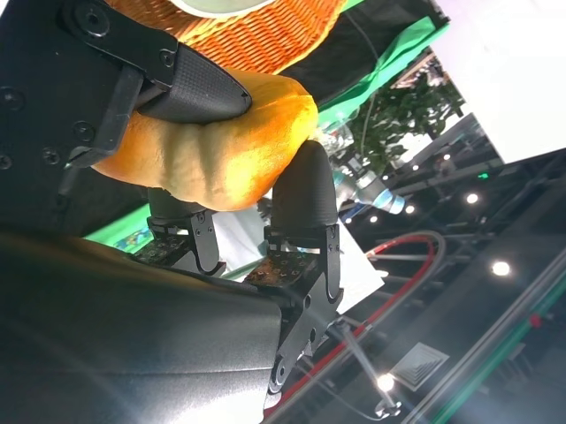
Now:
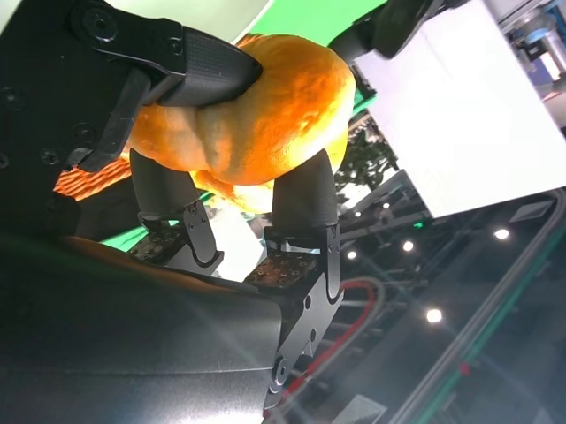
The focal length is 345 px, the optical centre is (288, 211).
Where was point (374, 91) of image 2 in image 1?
[447, 19]
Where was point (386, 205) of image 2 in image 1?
[446, 156]
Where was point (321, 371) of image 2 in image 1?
[380, 321]
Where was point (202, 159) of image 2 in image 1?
moved
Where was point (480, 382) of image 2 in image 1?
[553, 333]
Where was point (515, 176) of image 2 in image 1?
out of view
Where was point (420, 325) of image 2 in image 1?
[485, 278]
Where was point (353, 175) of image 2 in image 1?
[412, 124]
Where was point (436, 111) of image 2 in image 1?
[512, 42]
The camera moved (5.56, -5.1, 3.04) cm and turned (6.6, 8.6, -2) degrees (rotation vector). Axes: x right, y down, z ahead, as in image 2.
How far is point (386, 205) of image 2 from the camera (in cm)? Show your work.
Same point in image 1: (446, 156)
Lens distortion: small
With the camera's turn undone = (446, 156) rotated by (-6.6, -8.6, 2) degrees = (387, 202)
Disparity in y = 202 - 205 = -3 px, too small to triangulate
Depth by eye ≈ 547.4 cm
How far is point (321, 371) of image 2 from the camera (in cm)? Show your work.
Same point in image 1: (380, 321)
Lens distortion: small
With the camera's turn undone = (380, 321) rotated by (-6.6, -8.6, 2) degrees = (324, 365)
Disparity in y = 365 - 371 = -6 px, too small to triangulate
Depth by eye ≈ 407.5 cm
